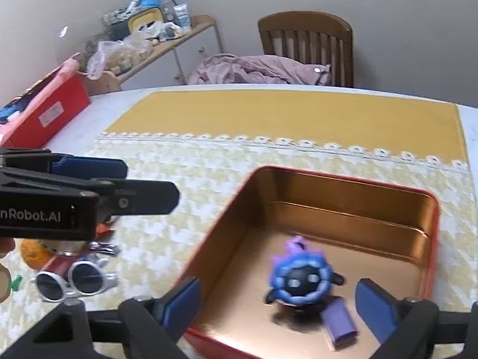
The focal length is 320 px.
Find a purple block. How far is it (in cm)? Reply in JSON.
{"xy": [338, 324], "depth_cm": 23.6}
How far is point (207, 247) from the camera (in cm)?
27.2
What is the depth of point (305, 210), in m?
0.34
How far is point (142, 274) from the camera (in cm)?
33.2
